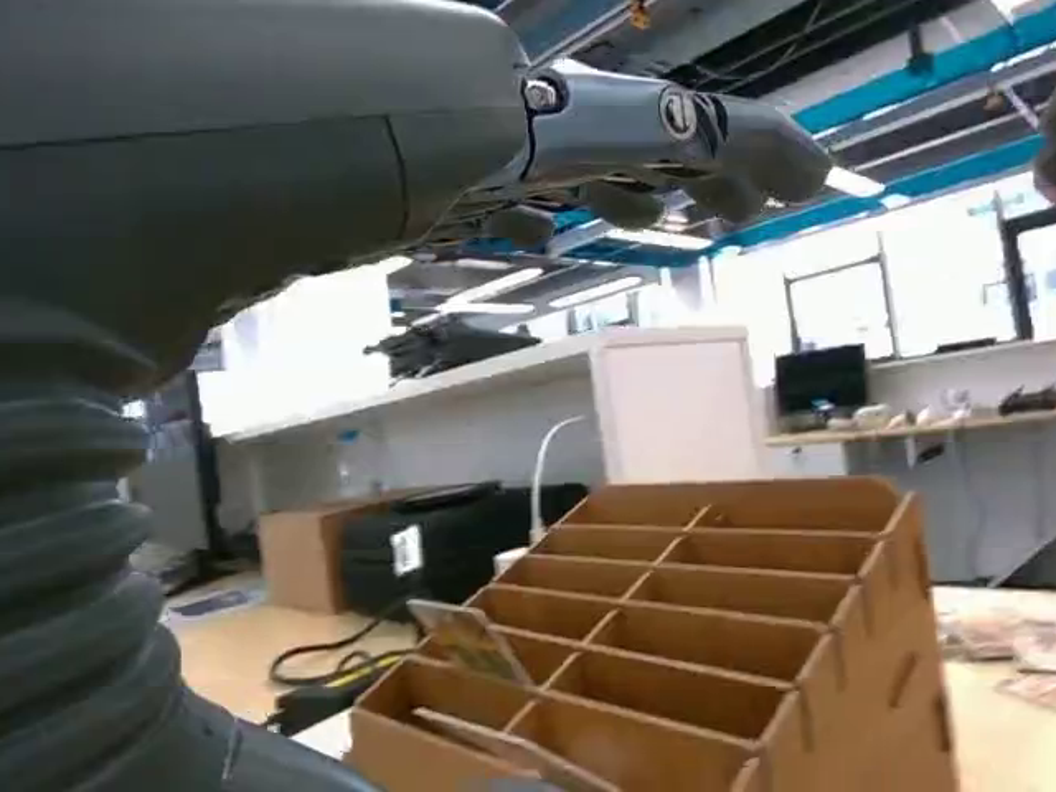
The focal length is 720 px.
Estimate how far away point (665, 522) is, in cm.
34.7
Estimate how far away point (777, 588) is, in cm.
26.3
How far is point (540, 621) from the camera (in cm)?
32.2
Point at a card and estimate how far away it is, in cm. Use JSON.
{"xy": [466, 634], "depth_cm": 28.8}
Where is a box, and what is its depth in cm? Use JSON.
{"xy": [725, 627], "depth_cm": 25.7}
